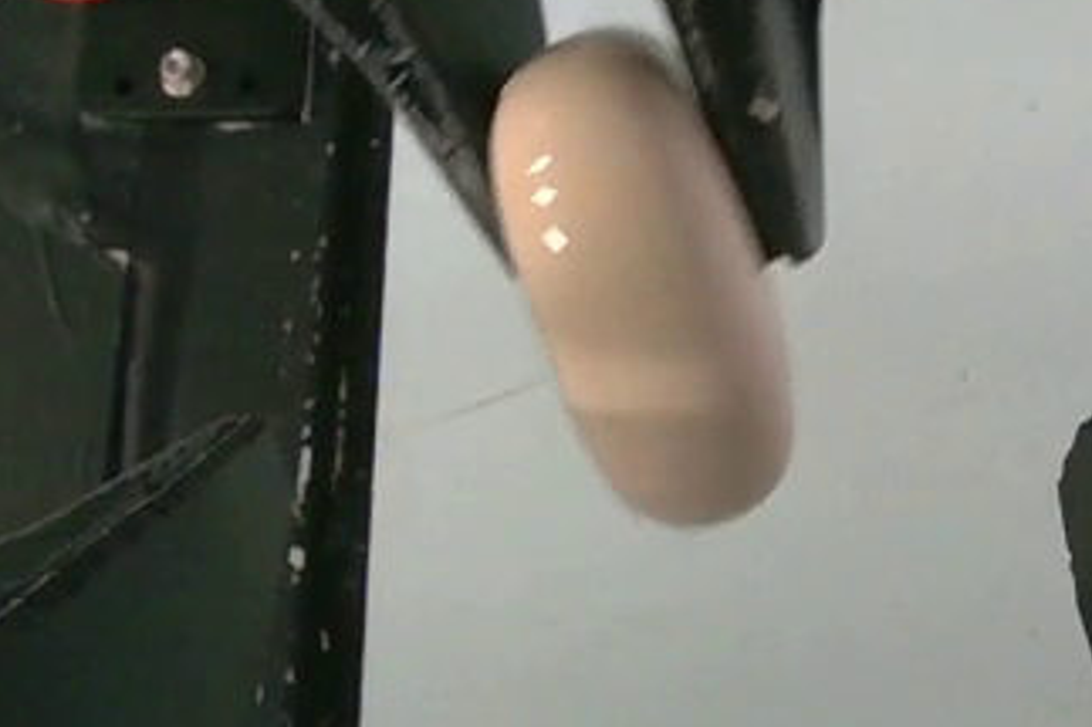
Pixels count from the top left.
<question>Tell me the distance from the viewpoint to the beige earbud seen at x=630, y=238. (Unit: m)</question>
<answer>0.142 m</answer>
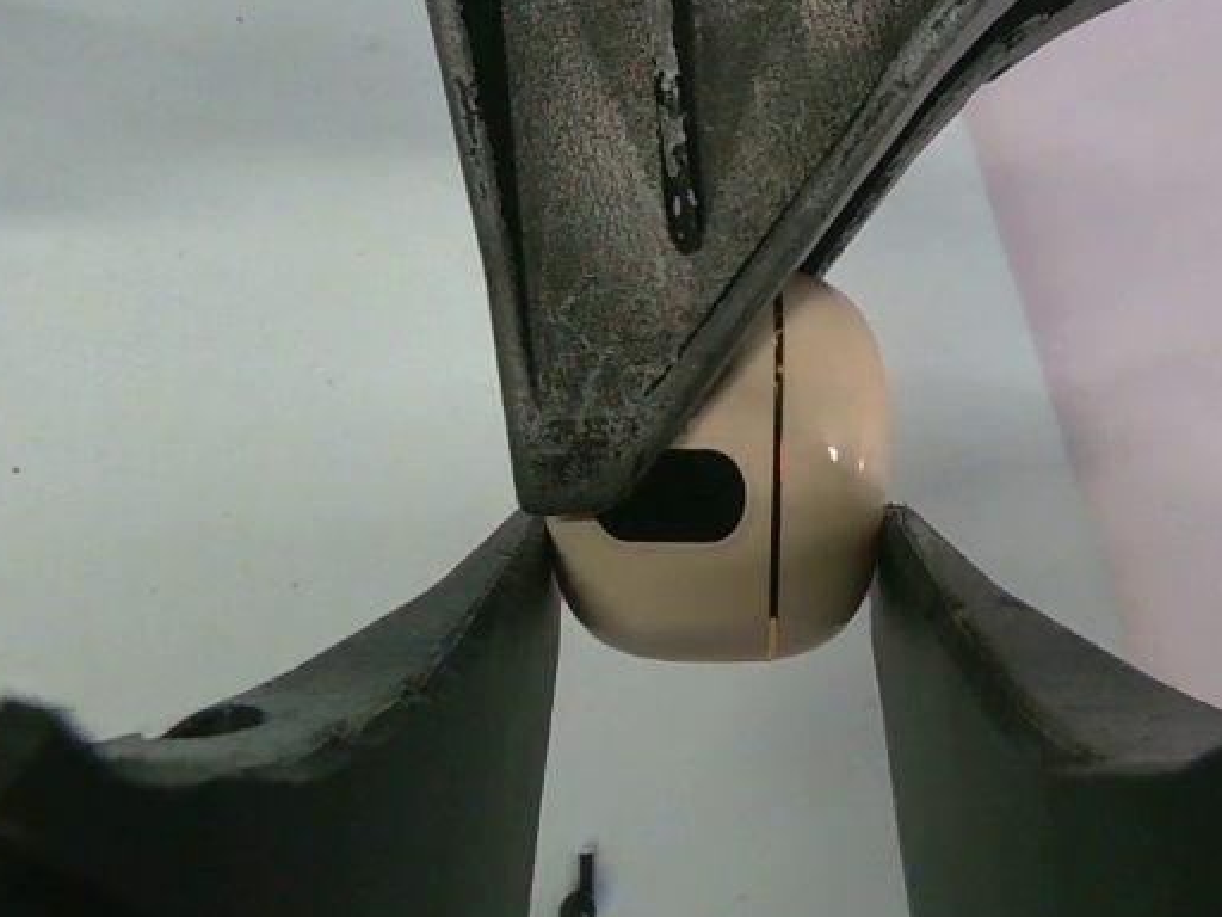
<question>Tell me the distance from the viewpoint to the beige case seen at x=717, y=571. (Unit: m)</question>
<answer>0.129 m</answer>
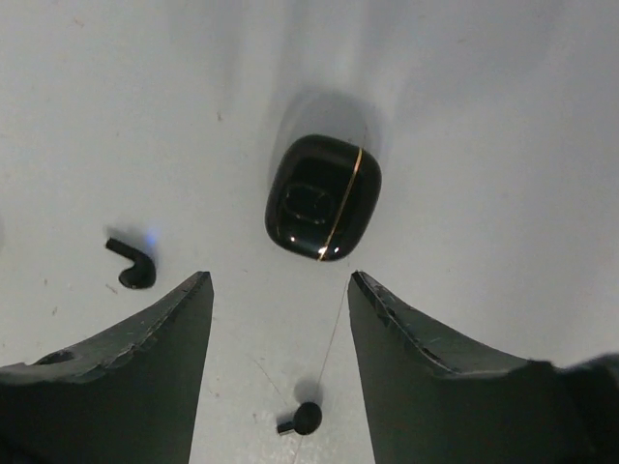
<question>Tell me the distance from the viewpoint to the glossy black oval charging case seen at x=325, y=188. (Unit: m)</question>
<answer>0.172 m</answer>
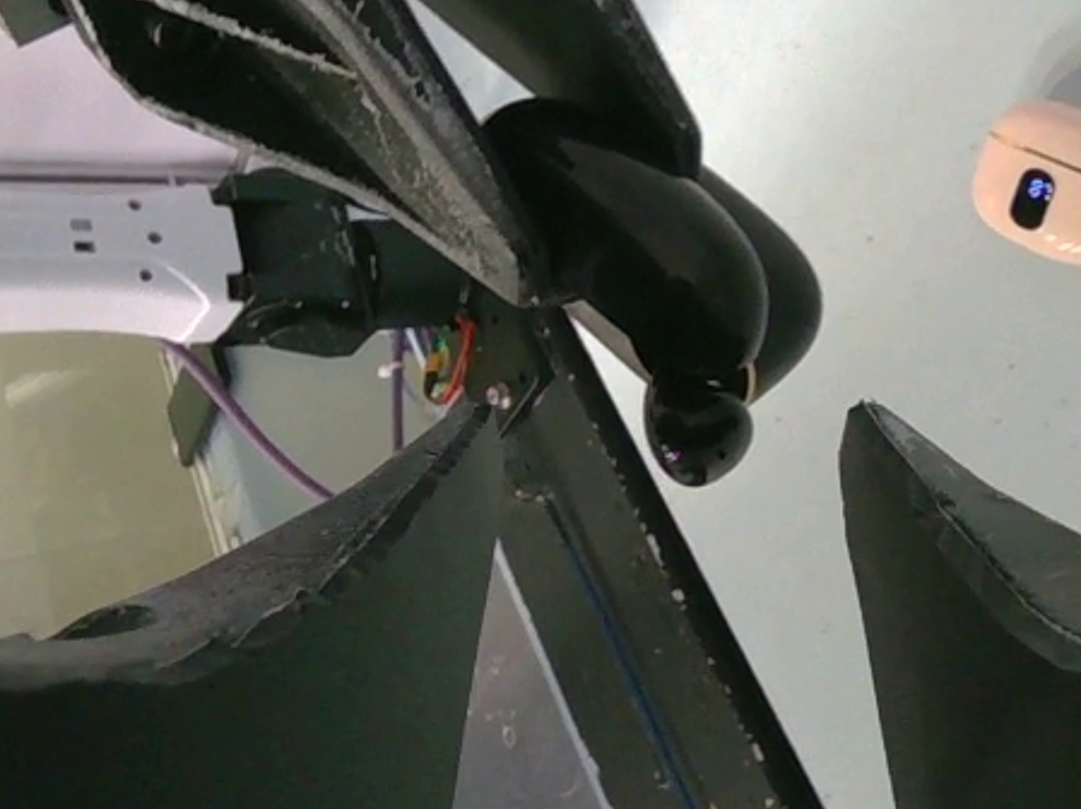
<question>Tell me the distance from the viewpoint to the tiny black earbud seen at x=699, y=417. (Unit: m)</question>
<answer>0.133 m</answer>
